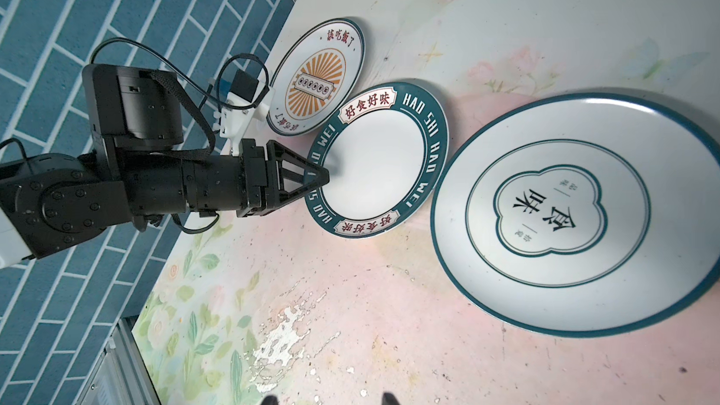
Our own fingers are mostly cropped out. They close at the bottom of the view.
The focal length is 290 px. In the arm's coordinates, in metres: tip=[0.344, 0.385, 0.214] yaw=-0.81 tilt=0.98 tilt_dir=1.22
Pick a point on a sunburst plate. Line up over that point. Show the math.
Sunburst plate: pixel (315, 85)
Going straight down, the gripper lands at: (451, 380)
Error right in the image ≈ -0.131 m
Error up in the image ≈ 0.373 m
Image right, in the arm's axes = (cos(yaw), sin(yaw)) = (cos(-0.81), sin(-0.81)) = (0.689, -0.724)
Image up, in the arm's axes = (-sin(yaw), cos(yaw)) = (0.724, 0.689)
Move = error right * image right + error up * image up = -0.131 * (0.689, -0.724) + 0.373 * (0.724, 0.689) = (0.180, 0.352) m
Goal = tip + move = (0.344, 0.385) + (0.180, 0.352) = (0.524, 0.737) m
Length of the move = sqrt(0.180^2 + 0.352^2) = 0.395 m
Lined up before the move (within 0.02 m)? 0.395 >= 0.02, so no
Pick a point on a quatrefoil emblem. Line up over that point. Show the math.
Quatrefoil emblem: pixel (577, 212)
Going straight down, the gripper lands at: (451, 380)
Error right in the image ≈ 0.112 m
Error up in the image ≈ 0.117 m
Image right, in the arm's axes = (cos(yaw), sin(yaw)) = (cos(-0.81), sin(-0.81)) = (0.689, -0.724)
Image up, in the arm's axes = (-sin(yaw), cos(yaw)) = (0.724, 0.689)
Move = error right * image right + error up * image up = 0.112 * (0.689, -0.724) + 0.117 * (0.724, 0.689) = (0.162, 0.000) m
Goal = tip + move = (0.344, 0.385) + (0.162, 0.000) = (0.506, 0.385) m
Length of the move = sqrt(0.162^2 + 0.000^2) = 0.162 m
Lined up before the move (within 0.02 m)? 0.162 >= 0.02, so no
